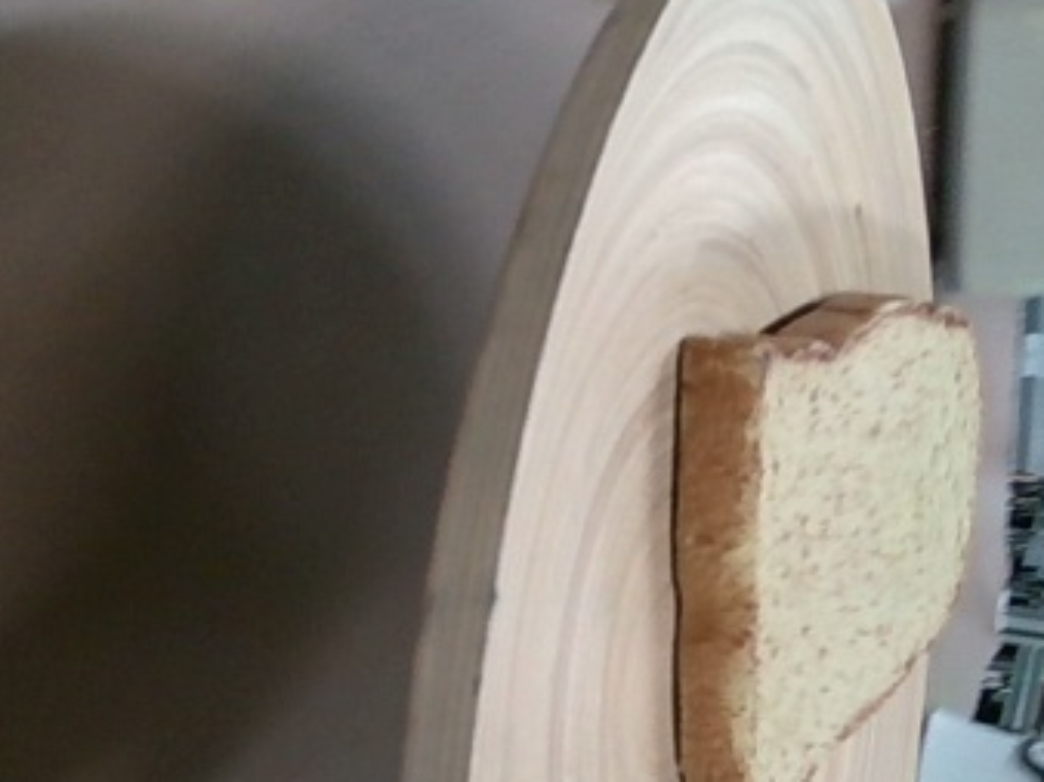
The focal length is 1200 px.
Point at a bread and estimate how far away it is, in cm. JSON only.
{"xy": [823, 431], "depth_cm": 24.5}
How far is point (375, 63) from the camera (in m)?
0.28
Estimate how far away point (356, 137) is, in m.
0.28
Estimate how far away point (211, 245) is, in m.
0.24
